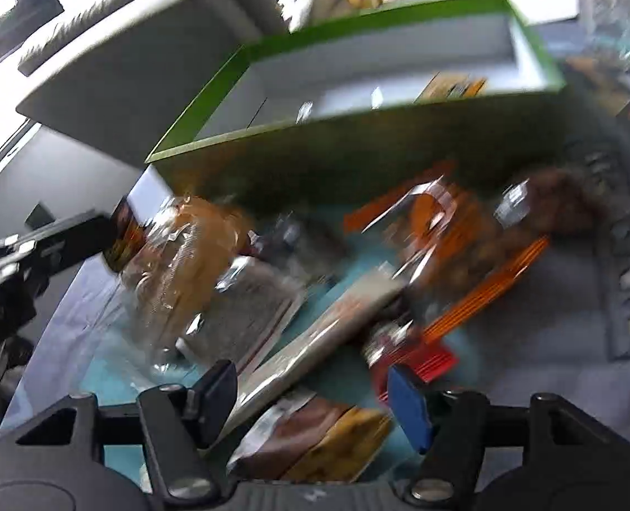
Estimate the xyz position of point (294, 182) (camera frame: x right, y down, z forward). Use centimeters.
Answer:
(-1.3, -4.7, 26.4)

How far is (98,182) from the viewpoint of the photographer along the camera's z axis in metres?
1.29

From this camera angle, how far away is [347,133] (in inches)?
8.80

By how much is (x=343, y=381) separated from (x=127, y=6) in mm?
711

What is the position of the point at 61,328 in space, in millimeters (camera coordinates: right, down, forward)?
(-218, 61, 304)

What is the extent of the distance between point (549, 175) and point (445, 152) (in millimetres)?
61

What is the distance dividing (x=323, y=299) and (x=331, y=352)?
0.141 feet

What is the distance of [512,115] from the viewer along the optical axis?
186mm

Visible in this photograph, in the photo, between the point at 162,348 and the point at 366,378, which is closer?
the point at 366,378

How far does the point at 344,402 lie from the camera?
17.8 cm

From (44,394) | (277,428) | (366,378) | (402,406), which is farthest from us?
(44,394)

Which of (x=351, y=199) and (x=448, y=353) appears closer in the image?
(x=448, y=353)

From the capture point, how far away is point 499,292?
168 millimetres

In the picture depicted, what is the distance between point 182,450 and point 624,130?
12.51 inches

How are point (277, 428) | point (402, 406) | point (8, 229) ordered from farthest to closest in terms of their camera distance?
point (8, 229) → point (277, 428) → point (402, 406)

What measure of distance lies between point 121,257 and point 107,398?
127 mm

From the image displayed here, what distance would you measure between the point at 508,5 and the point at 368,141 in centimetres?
22.1

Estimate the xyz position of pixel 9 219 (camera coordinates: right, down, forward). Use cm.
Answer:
(-87.9, -11.4, 95.1)

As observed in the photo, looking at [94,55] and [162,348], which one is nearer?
[162,348]

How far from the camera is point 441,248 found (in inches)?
7.10

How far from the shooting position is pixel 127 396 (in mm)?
227

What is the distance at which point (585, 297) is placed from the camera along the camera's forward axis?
0.17m

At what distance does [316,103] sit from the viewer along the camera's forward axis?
15.33 inches
